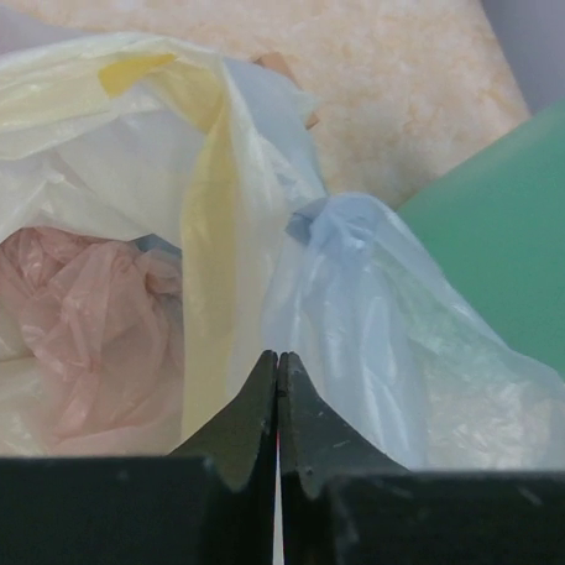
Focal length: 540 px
<question>Suppose the gripper extends 100 mm forward. Do the fingertips end up beyond the point level with the trash bag @ x=367, y=296? Answer yes or no.</question>
<answer>yes</answer>
<question>Would you say the trash bag @ x=367, y=296 sits to the right of the claw? Answer yes or no.</question>
<answer>yes</answer>
